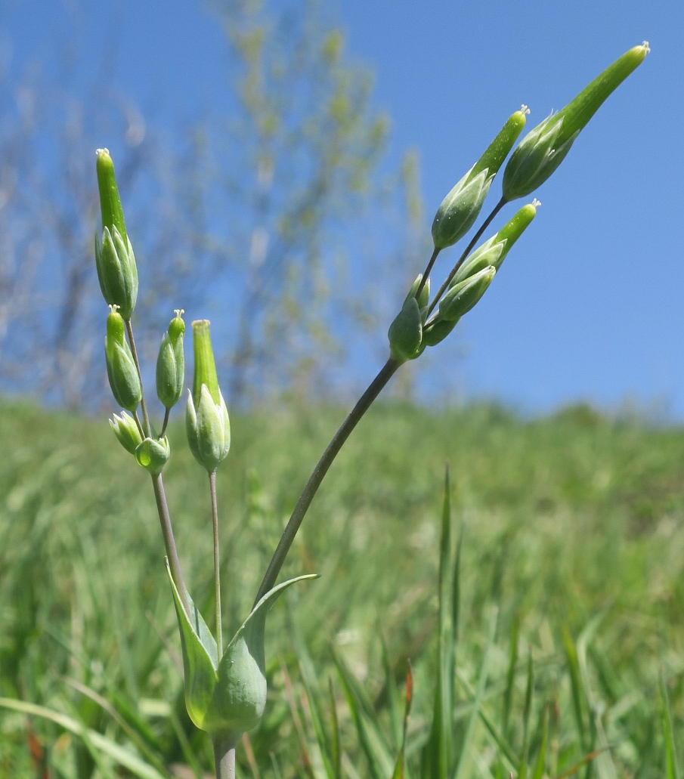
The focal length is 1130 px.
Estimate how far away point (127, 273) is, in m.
0.11
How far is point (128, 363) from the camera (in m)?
0.11
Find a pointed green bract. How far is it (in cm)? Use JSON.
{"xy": [229, 675], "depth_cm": 10.5}
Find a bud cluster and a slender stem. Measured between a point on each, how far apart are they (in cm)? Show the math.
Bud cluster: at (471, 200), depth ≈ 10.5 cm
Slender stem: at (322, 472), depth ≈ 10.5 cm
Offset in the image plane ≈ 2.9 cm
Depth offset = 10.5 - 10.5 = 0.0 cm
Straight-line distance = √(offset in the image plane² + depth offset²) = √(2.9² + 0.0²) = 2.9 cm
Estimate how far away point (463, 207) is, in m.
0.10
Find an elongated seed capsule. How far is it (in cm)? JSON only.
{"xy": [563, 128], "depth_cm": 10.5}
